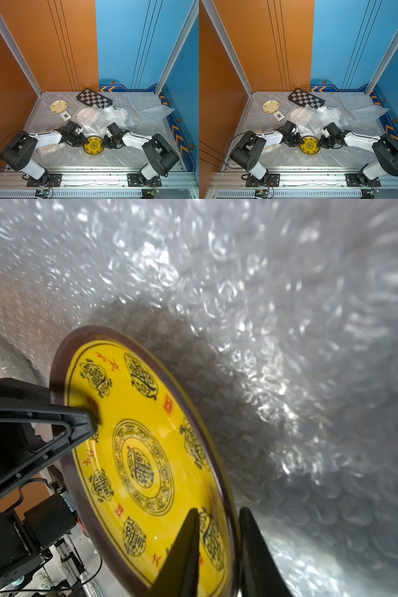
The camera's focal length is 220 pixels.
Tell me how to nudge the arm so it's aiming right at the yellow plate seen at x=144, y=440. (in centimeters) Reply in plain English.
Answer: Move 4.5 cm to the left and 0.6 cm up to align with the yellow plate seen at x=144, y=440.
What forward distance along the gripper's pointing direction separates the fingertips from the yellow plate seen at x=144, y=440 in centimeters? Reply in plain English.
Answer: The yellow plate seen at x=144, y=440 is 4.4 cm ahead.
